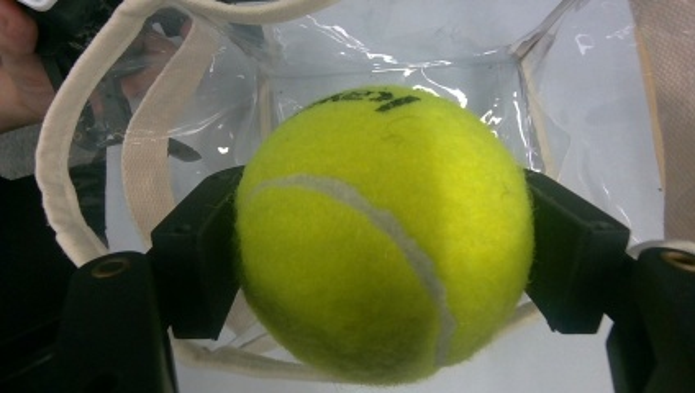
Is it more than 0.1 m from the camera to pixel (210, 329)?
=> no
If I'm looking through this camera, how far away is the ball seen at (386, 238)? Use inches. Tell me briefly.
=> From the viewpoint of this photo, the ball seen at (386, 238) is 2.5 in away.
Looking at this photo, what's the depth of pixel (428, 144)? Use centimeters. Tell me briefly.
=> The range from the camera to pixel (428, 144) is 7.0 cm.
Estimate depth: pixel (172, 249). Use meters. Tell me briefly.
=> The z-distance from the camera to pixel (172, 249) is 0.070 m.
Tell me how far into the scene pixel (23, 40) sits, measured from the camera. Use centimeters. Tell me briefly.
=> From where the picture was taken, pixel (23, 40) is about 19.8 cm away.
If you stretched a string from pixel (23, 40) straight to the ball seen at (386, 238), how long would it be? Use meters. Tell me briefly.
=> The real-world distance between pixel (23, 40) and the ball seen at (386, 238) is approximately 0.249 m.
